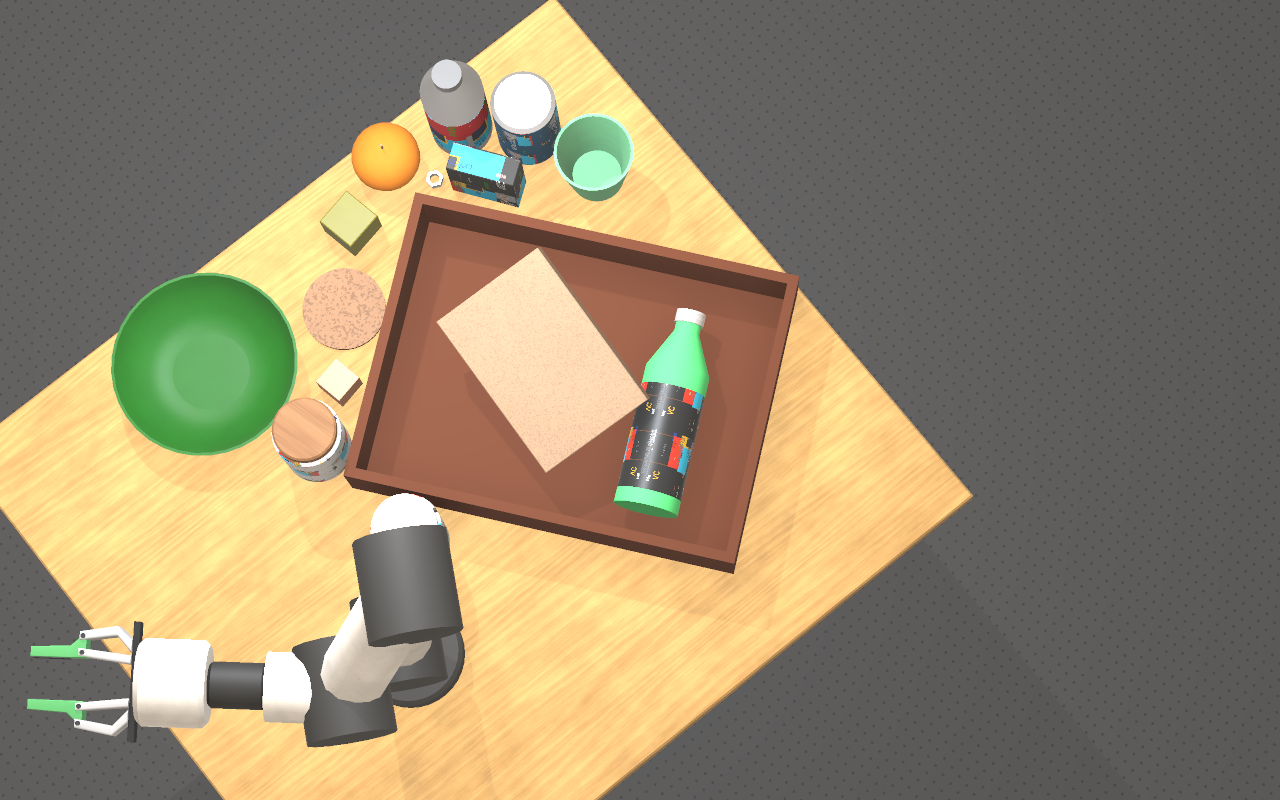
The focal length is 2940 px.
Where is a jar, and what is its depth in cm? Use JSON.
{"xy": [311, 439], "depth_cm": 290.6}
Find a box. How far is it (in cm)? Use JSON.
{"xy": [543, 359], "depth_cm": 294.0}
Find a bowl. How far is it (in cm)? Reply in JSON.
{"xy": [204, 364], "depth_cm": 303.9}
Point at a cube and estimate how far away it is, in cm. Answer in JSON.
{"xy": [339, 382], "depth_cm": 300.3}
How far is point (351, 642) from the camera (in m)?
2.562
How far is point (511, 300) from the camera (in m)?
2.938
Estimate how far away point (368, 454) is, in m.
3.003
